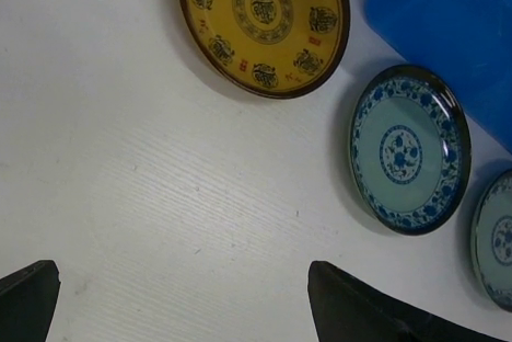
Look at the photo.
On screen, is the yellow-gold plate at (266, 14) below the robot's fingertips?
no
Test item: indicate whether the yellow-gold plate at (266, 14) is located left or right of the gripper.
right
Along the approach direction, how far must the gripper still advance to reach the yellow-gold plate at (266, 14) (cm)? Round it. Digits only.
25
